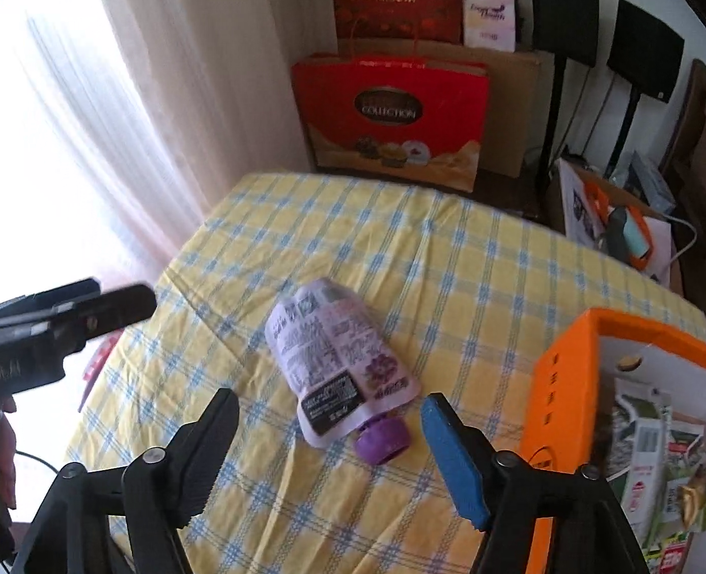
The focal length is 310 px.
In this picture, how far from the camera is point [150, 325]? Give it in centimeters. approx. 23.7cm
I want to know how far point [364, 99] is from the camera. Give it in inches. approx. 18.2in
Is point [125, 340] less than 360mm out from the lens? yes
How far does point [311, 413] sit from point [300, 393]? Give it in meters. approx. 0.015m
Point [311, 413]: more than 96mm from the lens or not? yes
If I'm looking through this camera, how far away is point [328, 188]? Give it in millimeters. approx. 306mm
